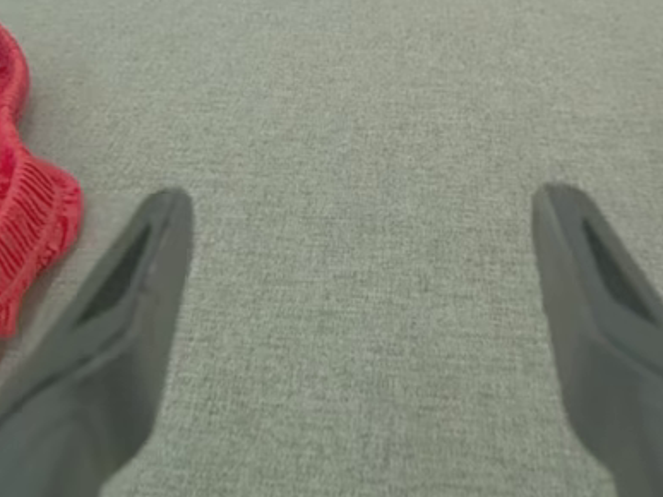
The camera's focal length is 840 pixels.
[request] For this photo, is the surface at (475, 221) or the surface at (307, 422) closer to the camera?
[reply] the surface at (307, 422)
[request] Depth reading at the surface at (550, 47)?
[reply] about 355 mm
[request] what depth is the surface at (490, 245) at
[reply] about 254 mm
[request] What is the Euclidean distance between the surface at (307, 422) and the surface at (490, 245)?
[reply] about 82 mm
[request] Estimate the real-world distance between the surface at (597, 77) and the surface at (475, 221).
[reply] about 110 mm
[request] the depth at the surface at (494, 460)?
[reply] about 204 mm
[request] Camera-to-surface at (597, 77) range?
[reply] about 329 mm
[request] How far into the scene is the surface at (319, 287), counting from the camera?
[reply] about 244 mm
